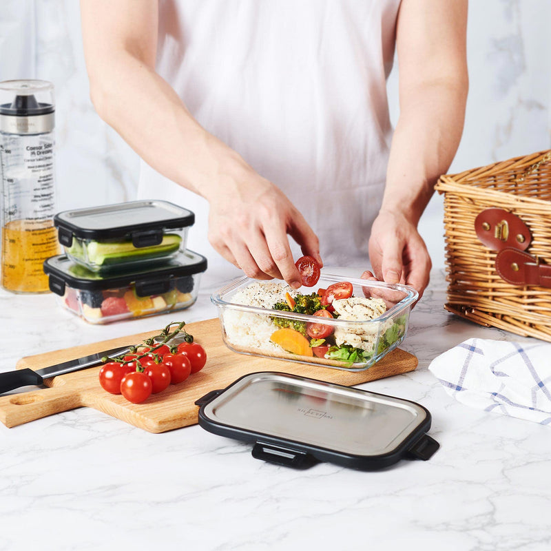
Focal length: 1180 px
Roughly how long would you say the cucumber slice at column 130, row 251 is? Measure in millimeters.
103 mm.

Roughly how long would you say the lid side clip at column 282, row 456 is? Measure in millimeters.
57 mm.

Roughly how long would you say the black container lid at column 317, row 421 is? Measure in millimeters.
222 mm.

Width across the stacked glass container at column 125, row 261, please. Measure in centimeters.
18.4 cm.

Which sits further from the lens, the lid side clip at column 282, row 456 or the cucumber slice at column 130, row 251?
The cucumber slice.

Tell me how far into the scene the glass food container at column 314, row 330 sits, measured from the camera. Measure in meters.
1.184 m.

